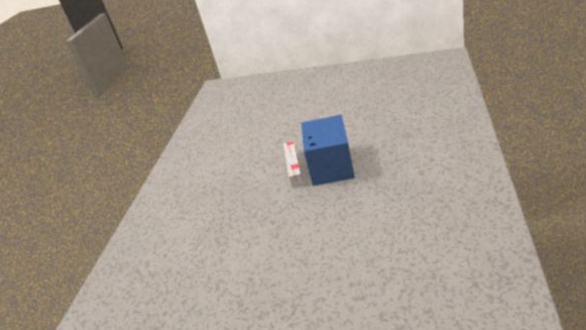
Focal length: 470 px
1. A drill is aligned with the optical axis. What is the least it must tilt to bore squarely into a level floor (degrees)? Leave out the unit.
53
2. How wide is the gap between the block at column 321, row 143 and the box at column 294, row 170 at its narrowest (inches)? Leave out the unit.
0.6
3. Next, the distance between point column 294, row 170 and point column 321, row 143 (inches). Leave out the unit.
2.8
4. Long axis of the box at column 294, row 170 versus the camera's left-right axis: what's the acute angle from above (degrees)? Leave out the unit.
83
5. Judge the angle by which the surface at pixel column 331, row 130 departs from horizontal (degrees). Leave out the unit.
0
